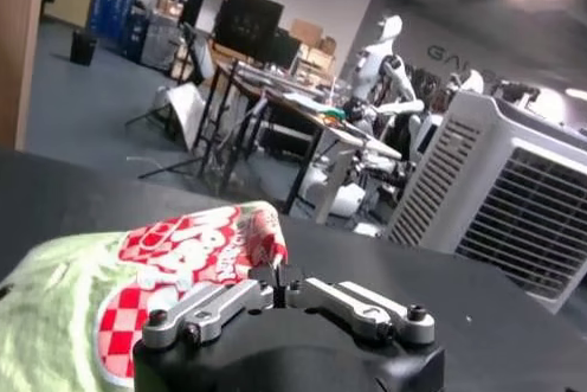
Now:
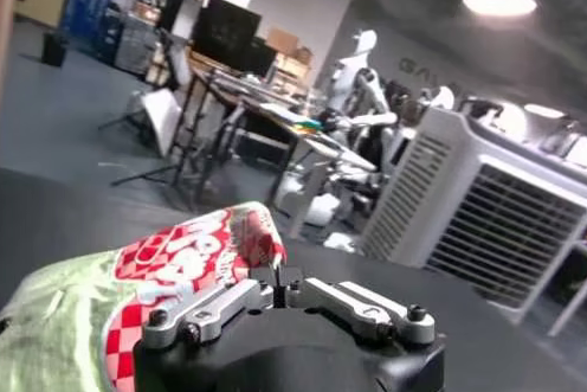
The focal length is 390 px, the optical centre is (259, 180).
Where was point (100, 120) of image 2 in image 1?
[127, 115]
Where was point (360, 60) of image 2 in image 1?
[385, 47]
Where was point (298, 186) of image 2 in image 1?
[323, 177]
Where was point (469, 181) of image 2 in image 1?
[500, 166]
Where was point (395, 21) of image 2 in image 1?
[423, 7]
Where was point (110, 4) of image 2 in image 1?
[135, 1]
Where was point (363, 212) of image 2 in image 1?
[390, 202]
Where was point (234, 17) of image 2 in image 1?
[257, 8]
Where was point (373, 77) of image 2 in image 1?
[399, 64]
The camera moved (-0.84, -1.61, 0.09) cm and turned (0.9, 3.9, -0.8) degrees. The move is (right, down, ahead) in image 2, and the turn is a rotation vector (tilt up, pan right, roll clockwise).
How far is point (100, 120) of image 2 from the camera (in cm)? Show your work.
Same point in image 1: (127, 115)
Lens distortion: small
Corrected for the turn = (127, 115) rotated by (-0.9, -3.9, 0.8) degrees = (98, 118)
Parallax in x = 98 - 100 = -2 px, too small to triangulate
Depth by eye ≈ 338.4 cm
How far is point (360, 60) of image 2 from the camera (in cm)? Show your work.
Same point in image 1: (385, 47)
Lens distortion: small
Corrected for the turn = (385, 47) rotated by (-0.9, -3.9, 0.8) degrees = (357, 58)
Parallax in x = 357 - 360 = -3 px, too small to triangulate
Depth by eye ≈ 280.0 cm
